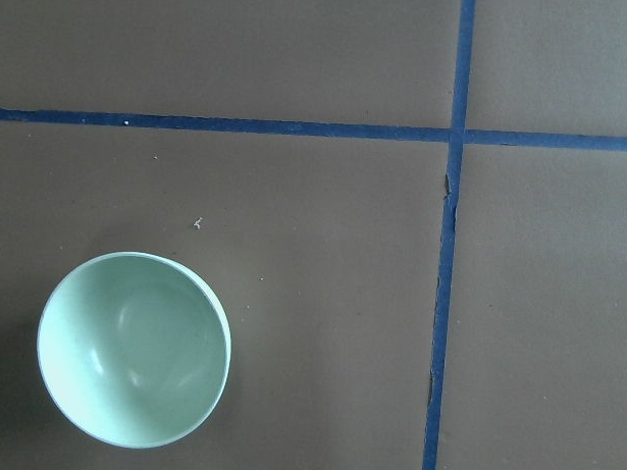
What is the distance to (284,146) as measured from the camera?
0.358 m

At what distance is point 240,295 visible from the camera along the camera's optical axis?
37.1 cm

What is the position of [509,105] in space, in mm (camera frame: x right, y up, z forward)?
(143, 94, 342)

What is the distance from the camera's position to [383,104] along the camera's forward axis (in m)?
0.349

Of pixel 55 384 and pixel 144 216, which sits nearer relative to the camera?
pixel 55 384

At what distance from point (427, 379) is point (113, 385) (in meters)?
0.240

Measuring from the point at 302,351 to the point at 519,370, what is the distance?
165 mm

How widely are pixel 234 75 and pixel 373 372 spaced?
0.823 ft

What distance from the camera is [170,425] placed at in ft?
1.101

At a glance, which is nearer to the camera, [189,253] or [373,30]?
[373,30]

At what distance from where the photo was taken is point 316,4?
347 millimetres

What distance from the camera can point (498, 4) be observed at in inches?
13.28

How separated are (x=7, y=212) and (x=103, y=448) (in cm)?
20.8

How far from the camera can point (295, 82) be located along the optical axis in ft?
1.159

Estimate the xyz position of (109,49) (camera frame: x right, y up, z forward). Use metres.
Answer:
(-0.157, 0.143, 0.362)

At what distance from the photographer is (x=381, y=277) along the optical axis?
360mm

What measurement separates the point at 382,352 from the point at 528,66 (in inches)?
9.32

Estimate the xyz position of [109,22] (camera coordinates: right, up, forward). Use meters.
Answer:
(-0.157, 0.163, 0.361)

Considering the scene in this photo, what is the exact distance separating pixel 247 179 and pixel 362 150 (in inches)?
3.57

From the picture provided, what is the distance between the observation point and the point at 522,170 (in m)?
0.345
